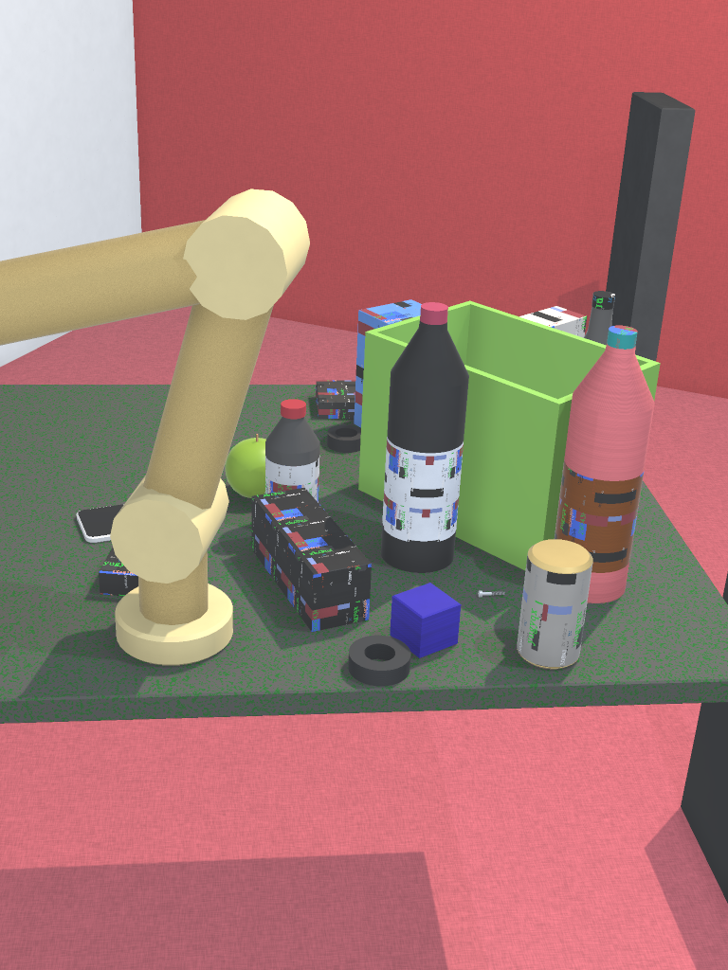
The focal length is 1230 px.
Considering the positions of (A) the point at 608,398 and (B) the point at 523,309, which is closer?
(A) the point at 608,398

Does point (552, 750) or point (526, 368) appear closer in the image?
point (526, 368)

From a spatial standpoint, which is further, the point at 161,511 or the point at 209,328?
the point at 161,511

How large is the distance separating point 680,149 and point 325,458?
6.914 feet

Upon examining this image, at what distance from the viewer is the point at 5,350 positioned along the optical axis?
173.83 inches

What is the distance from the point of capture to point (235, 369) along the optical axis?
113.3cm

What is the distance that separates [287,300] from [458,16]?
1291 millimetres

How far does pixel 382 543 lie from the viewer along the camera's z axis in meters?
1.466

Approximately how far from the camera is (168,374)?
4410 mm

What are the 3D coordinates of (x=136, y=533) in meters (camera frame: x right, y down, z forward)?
(-0.221, 0.048, 1.200)

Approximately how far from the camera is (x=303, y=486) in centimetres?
147.7

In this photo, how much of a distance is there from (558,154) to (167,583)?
11.308 feet

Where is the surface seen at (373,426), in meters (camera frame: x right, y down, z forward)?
(0.013, -0.074, 1.574)

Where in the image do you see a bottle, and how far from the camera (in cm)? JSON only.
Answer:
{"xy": [425, 448], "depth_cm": 137.2}

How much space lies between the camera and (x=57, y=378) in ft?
14.222

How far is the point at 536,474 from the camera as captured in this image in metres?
1.402

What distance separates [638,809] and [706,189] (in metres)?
2.457

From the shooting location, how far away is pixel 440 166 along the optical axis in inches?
176.81
